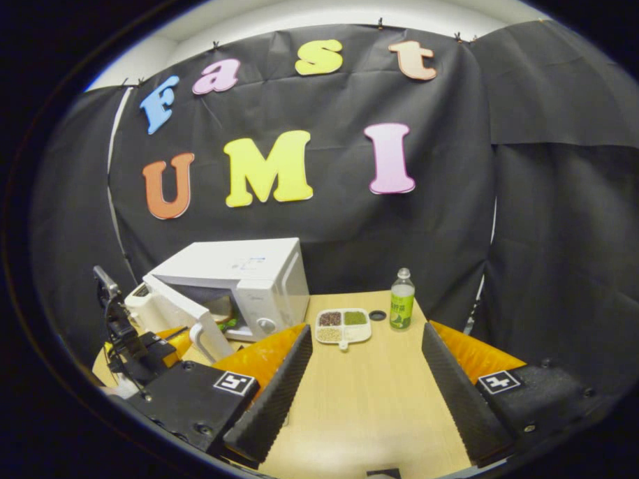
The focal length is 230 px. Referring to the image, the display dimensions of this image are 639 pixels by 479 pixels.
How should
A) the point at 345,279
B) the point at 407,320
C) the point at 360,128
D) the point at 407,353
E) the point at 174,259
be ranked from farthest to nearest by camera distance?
the point at 345,279 > the point at 360,128 > the point at 174,259 > the point at 407,320 > the point at 407,353

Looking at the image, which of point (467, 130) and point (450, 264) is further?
point (450, 264)

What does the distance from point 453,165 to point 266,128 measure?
0.757 m

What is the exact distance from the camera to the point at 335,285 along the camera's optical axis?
0.919 m

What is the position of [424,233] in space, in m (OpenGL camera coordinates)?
(0.410, 0.027, -0.814)

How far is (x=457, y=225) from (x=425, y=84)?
687 millimetres

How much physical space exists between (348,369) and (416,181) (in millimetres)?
735

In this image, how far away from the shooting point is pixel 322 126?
763mm

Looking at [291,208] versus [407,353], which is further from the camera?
[291,208]

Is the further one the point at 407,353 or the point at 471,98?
the point at 471,98

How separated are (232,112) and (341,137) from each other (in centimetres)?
48.4

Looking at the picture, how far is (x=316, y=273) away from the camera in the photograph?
0.913 meters

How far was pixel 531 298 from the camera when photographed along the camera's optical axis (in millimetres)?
512

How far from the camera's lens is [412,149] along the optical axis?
70.8 centimetres

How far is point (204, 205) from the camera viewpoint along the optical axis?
87.5 centimetres

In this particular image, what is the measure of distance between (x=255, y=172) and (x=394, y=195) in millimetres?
551

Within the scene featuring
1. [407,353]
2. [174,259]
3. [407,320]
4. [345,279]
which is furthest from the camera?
[345,279]

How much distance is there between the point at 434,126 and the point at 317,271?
2.644 feet

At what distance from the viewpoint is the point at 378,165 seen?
754mm

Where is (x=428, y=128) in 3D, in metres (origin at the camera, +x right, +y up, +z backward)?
(0.385, 0.476, -0.669)

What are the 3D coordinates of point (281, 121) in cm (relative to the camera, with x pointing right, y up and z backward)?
(-17.4, 52.3, -77.1)

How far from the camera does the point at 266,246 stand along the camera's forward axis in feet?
2.222

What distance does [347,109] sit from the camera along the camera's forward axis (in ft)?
2.383
